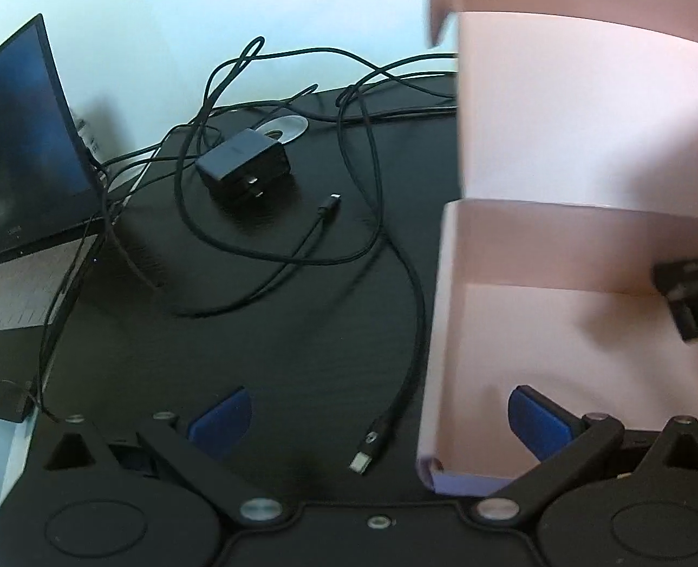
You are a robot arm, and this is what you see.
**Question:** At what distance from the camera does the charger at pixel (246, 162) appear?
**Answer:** 0.29 m

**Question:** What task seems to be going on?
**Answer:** Packing items into a box, or unpacking them

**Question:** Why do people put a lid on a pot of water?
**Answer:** It traps heat, so the water boils faster.

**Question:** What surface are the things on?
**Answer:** A dark desktop

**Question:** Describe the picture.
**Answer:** A gripper with blue-padded fingers faces a dark desk holding an open pinkish box, a black power adapter and tangled black cables, with a laptop at the left.

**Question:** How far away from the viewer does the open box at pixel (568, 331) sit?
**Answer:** 0.18 m

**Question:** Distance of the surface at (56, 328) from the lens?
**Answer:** 0.28 m

